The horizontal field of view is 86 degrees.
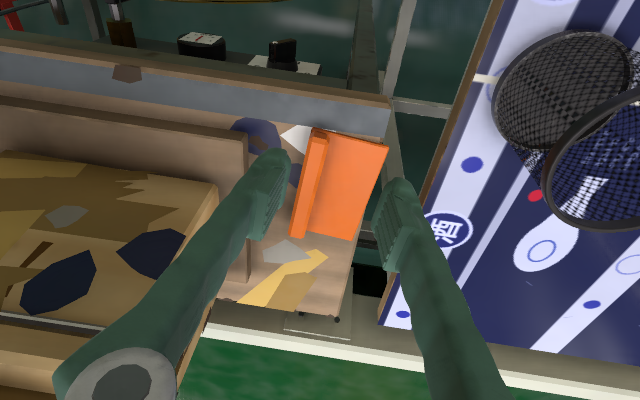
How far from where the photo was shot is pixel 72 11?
1.072 meters

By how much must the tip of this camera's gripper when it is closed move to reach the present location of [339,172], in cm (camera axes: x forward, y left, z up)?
(11.4, -1.0, 2.0)

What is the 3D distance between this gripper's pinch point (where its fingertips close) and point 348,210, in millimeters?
141

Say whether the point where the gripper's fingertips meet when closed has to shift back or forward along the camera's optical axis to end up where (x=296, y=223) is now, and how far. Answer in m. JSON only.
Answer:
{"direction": "forward", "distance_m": 0.135}

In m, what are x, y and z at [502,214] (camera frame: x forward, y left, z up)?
(0.305, -0.163, -0.013)

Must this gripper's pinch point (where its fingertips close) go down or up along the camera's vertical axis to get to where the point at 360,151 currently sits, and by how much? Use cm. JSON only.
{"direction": "up", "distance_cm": 3.5}

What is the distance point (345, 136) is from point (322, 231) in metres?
0.105

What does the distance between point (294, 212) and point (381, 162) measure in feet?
0.289

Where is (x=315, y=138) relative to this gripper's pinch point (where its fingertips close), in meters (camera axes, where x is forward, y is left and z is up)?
(0.082, 0.010, 0.043)

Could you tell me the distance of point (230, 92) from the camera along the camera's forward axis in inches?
10.31

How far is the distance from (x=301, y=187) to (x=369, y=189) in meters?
0.060

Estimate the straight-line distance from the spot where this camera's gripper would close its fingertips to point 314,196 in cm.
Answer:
11.8

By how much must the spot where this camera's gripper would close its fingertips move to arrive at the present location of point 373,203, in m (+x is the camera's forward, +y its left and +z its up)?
(1.235, -0.215, -0.018)

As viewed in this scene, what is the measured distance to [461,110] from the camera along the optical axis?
9.89 inches

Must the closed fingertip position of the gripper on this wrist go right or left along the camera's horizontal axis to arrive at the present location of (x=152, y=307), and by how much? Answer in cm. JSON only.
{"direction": "left", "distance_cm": 4.7}

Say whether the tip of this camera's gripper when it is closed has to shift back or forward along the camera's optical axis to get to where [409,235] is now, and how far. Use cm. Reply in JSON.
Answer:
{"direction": "back", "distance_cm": 3.5}

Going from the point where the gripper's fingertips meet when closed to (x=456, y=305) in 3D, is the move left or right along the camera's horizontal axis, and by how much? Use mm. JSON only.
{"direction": "right", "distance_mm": 36}

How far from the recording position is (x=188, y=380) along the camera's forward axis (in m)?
0.597

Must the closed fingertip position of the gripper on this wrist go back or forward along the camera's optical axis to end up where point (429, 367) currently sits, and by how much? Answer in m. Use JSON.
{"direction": "back", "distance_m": 0.073}

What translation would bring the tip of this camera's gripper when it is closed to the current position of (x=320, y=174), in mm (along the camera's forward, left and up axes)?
(102, 6, 17)
